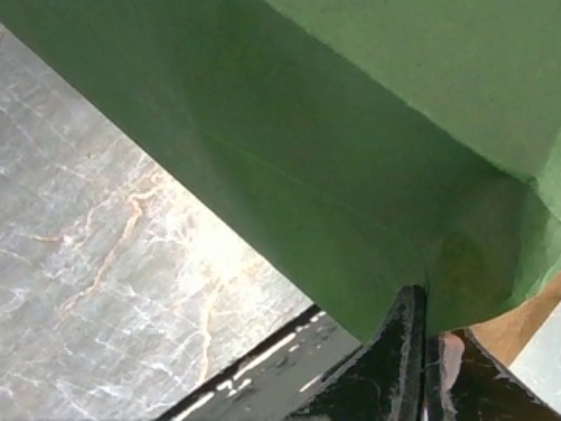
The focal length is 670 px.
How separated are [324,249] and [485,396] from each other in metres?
0.08

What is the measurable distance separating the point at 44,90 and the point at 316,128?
0.703ft

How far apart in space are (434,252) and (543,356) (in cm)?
48.0

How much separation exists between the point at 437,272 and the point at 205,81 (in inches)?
2.65

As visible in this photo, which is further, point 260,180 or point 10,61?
point 10,61

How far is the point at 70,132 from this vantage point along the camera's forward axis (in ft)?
1.06

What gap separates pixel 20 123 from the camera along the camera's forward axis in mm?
313

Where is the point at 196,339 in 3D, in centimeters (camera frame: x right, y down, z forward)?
(-4.2, 6.9, 37.8)

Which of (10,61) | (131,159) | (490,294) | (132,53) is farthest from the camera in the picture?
(131,159)

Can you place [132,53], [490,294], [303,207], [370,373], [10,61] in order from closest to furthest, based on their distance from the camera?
1. [370,373]
2. [490,294]
3. [303,207]
4. [132,53]
5. [10,61]

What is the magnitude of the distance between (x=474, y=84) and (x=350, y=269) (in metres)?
0.07

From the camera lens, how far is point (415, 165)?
0.11m

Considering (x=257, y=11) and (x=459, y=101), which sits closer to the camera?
(x=459, y=101)

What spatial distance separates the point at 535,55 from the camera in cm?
10.0

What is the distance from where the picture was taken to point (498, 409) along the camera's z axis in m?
0.07

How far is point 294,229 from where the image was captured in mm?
166

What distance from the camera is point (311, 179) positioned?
14.5 cm

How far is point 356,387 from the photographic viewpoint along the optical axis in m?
0.09

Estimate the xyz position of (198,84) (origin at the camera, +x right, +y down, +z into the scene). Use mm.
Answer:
(-18, -28, 160)

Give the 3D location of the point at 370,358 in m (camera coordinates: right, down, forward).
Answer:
(0.013, 0.022, 0.098)

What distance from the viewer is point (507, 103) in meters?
0.10

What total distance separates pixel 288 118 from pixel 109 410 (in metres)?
0.27

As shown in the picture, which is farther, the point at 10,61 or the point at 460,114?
the point at 10,61
